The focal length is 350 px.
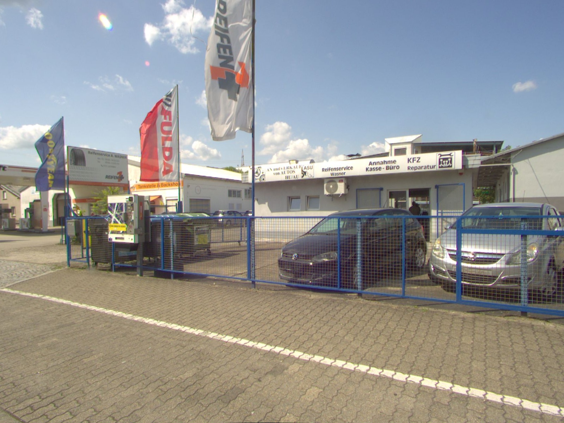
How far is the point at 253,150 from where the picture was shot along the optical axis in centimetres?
629

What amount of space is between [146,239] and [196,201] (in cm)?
2386

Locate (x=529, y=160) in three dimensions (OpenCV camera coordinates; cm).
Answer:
(1939, -381, 2819)

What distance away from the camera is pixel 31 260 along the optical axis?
10340 millimetres

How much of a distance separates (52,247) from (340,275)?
14.4m

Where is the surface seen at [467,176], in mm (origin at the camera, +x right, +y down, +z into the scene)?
(6726, -1220, 12930)

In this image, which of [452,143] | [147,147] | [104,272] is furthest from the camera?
[452,143]

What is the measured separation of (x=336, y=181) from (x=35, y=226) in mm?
26062

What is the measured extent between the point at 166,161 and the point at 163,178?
626 millimetres

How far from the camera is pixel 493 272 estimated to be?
521 cm

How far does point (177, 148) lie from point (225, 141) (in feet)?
24.9

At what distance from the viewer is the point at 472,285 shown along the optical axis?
5.34 m

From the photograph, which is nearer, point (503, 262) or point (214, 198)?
point (503, 262)

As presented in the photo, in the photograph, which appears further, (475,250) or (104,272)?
(104,272)

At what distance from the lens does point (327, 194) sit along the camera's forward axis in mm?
14945

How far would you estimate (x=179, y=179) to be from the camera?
42.6ft

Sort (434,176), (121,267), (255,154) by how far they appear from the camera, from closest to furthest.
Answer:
1. (255,154)
2. (121,267)
3. (434,176)

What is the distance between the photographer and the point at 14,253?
12.3 metres

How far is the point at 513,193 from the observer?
94.0 ft

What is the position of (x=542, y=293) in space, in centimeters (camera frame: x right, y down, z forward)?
(383, 117, 528)

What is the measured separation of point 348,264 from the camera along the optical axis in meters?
5.90

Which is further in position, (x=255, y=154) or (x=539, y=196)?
(x=539, y=196)

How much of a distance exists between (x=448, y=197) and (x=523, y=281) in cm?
936
